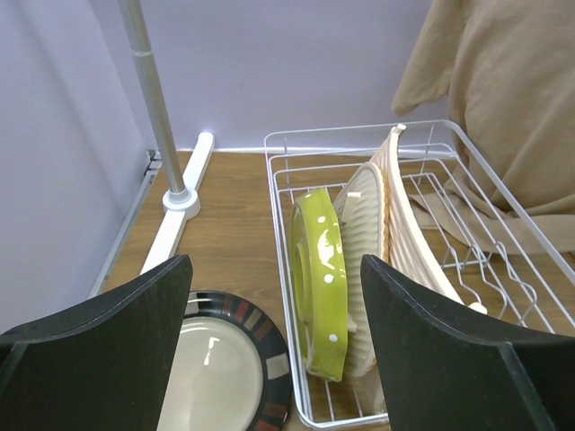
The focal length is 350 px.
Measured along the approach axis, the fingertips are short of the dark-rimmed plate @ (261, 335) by 83mm.
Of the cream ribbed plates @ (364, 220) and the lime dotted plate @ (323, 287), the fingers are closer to the lime dotted plate.
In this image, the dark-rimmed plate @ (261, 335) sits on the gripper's left.
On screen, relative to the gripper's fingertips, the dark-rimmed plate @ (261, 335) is lower.
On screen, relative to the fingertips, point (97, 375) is lower.
